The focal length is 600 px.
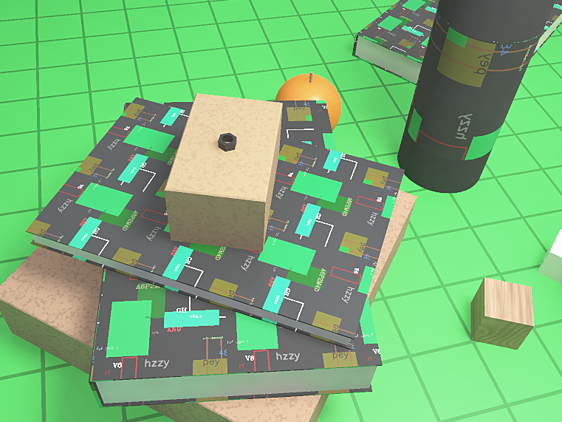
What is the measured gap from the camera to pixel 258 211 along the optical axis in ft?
1.069

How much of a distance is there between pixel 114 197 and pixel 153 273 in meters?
0.062

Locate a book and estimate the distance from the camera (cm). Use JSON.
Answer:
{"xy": [267, 285], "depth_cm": 33.7}

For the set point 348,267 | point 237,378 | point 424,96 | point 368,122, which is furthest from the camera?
point 368,122

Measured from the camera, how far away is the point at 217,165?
1.098ft

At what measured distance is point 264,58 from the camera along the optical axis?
25.28 inches

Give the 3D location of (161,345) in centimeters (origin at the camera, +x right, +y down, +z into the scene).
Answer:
(-6.4, 7.2, 32.3)

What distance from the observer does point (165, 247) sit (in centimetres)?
35.1

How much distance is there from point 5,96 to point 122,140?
240 mm

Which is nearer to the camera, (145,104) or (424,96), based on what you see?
(145,104)

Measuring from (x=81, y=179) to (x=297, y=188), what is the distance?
13.8 centimetres

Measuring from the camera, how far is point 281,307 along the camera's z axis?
0.328 metres

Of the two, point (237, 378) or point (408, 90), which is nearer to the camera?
point (237, 378)

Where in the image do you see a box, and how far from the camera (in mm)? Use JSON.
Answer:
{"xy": [221, 179], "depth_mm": 328}

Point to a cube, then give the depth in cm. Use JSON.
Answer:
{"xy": [501, 313], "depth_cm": 40.7}

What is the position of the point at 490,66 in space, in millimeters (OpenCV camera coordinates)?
(148, -102, 426)

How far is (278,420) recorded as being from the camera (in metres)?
0.333

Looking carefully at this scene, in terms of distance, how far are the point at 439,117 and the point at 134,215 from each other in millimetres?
250

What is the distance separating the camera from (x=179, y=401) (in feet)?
1.102

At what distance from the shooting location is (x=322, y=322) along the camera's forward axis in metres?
0.323

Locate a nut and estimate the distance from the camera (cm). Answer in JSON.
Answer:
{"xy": [227, 139], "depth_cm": 34.6}
